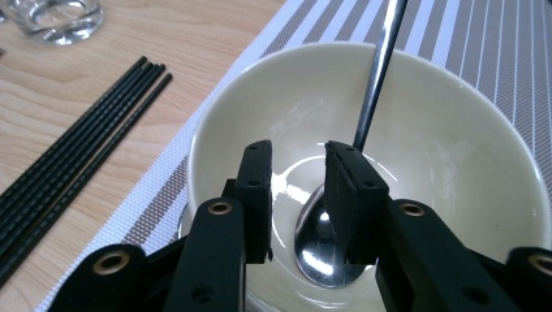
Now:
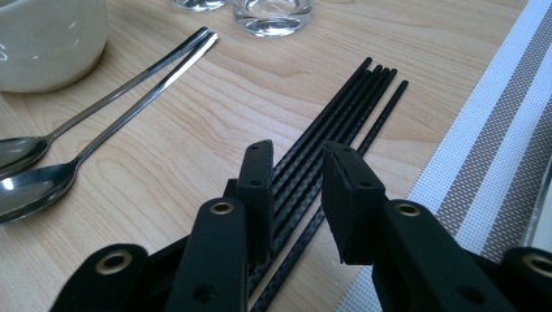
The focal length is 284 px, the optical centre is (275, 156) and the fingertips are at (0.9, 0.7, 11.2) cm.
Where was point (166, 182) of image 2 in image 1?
out of view
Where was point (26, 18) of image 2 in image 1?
out of view
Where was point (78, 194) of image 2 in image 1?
out of view
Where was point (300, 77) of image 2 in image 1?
[80, 80]
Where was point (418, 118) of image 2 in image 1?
[175, 104]
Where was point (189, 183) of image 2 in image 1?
out of view
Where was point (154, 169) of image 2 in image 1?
out of view
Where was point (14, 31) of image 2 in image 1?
out of view
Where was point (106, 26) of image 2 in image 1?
out of view
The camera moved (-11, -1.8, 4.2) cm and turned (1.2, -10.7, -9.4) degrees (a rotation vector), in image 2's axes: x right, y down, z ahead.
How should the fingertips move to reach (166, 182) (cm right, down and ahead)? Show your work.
In image 1: out of view, so can't triangulate
Depth ≈ 15.3 cm
Right of the camera = (x - centre x) × depth / focal length = (166 - 275) × 15.3 / 284 = -5.9 cm
Down from the camera = (y - centre y) × depth / focal length = (182 - 156) × 15.3 / 284 = 1.4 cm
Offset = (right, down, depth) - fingertips = (-5.9, 1.4, 15.3) - (0.9, 0.7, 11.2) = (-6.8, 0.7, 4.1) cm
Between the fingers? no
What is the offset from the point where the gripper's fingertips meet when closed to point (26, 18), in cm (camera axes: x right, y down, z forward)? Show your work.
In image 1: out of view, so can't triangulate
Depth ≈ 14.8 cm
Right of the camera = (x - centre x) × depth / focal length = (26 - 275) × 14.8 / 284 = -13.0 cm
Down from the camera = (y - centre y) × depth / focal length = (18 - 156) × 14.8 / 284 = -7.2 cm
Offset = (right, down, depth) - fingertips = (-13.0, -7.2, 14.8) - (0.9, 0.7, 11.2) = (-13.9, -7.9, 3.6) cm
Between the fingers? no
